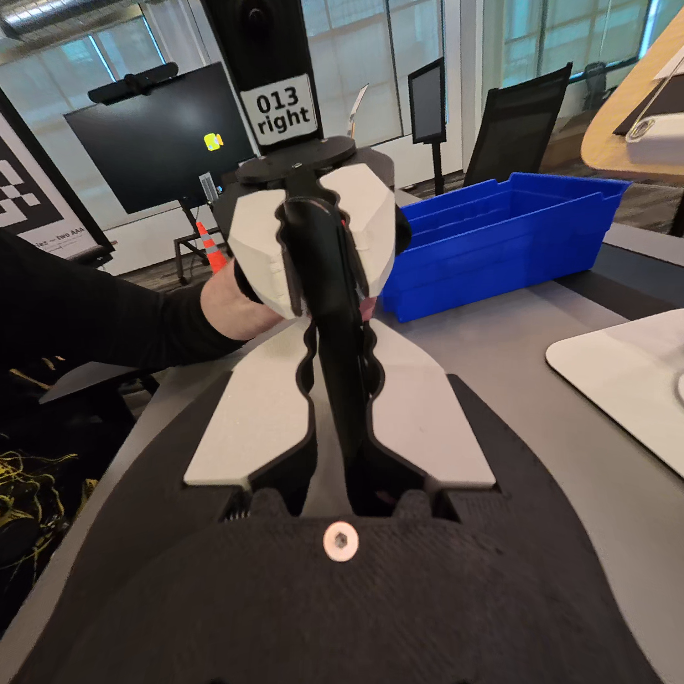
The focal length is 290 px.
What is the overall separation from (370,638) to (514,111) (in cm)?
155.3

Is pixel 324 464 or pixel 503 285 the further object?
pixel 503 285

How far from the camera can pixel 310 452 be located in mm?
74

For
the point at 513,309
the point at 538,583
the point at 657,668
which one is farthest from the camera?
the point at 513,309

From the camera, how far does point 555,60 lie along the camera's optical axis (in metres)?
3.942

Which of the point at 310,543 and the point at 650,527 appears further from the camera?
the point at 650,527

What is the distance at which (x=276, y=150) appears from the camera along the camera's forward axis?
0.626ft

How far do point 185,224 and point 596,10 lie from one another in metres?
6.175

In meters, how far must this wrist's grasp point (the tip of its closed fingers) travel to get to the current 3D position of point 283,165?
0.098

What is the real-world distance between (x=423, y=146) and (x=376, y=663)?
5538 millimetres

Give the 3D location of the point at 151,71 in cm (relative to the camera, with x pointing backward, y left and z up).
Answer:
(-269.4, 178.4, 253.6)

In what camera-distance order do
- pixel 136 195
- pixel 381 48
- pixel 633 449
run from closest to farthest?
pixel 633 449 → pixel 136 195 → pixel 381 48

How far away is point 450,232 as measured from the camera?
1.700 feet

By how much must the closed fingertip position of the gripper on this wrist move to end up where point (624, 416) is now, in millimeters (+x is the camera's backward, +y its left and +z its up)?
(-69, -210, -64)

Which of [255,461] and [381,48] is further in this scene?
[381,48]

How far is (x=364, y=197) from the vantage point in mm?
120

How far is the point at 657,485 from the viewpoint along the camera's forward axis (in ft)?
0.584

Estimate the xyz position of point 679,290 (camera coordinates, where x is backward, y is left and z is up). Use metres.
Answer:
(-0.309, -0.364, 0.056)

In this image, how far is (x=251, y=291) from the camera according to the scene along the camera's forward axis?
0.158 meters

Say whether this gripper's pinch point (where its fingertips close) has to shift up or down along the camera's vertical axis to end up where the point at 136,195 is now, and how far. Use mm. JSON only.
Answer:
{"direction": "up", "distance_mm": 1651}

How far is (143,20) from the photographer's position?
11.184 ft

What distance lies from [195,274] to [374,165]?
4.332 m

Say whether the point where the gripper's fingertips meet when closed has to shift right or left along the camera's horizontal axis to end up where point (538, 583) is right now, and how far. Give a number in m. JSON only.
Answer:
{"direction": "right", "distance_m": 0.031}

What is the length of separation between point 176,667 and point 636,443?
0.281 m

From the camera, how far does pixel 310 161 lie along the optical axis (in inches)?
6.17

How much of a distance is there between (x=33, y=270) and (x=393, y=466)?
423 millimetres

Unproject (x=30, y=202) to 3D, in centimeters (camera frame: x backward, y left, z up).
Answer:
(-56.8, 61.6, 27.7)
